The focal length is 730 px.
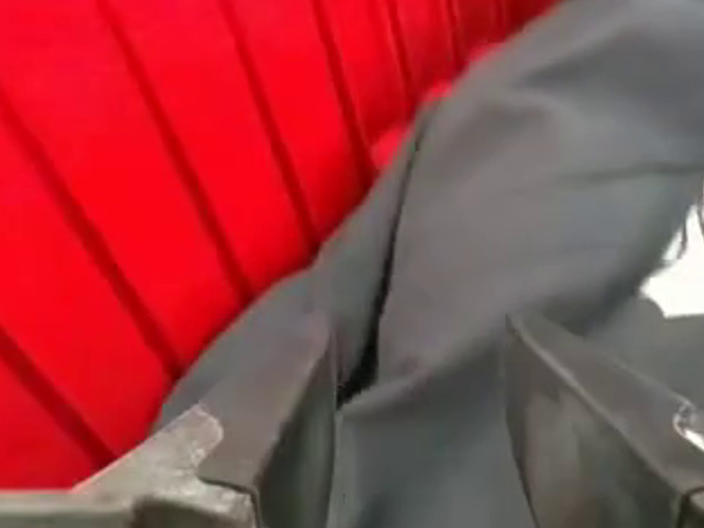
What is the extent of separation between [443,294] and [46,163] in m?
0.100

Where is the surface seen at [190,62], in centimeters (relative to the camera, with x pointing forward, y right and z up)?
(19.2, -4.3, 5.4)

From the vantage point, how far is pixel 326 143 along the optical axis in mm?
243

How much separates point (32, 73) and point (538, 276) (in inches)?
4.82

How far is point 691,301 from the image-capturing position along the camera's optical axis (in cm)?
15.5

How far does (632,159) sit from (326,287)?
9.3 centimetres

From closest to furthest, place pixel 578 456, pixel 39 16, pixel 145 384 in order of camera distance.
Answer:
pixel 578 456 < pixel 39 16 < pixel 145 384

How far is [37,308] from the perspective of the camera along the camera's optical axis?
18.2cm

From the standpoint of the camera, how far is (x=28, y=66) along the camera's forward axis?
161mm

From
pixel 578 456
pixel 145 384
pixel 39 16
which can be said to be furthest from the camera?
pixel 145 384

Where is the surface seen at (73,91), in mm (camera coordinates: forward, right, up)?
(170, -66, 41)

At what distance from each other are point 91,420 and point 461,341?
0.109m

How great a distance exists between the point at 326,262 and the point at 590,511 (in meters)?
0.152

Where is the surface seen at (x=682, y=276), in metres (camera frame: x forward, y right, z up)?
(0.158, 0.071, -0.003)

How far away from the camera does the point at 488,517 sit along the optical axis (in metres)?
0.161

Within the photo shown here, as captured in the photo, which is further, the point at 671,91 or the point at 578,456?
the point at 671,91

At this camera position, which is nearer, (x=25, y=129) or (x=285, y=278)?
(x=25, y=129)

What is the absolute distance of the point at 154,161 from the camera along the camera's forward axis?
194 mm

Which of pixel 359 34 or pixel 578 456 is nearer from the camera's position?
pixel 578 456

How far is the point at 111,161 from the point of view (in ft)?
0.606

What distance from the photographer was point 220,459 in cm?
6.5

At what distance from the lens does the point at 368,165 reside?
0.866 ft

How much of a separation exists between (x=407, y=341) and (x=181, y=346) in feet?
0.257
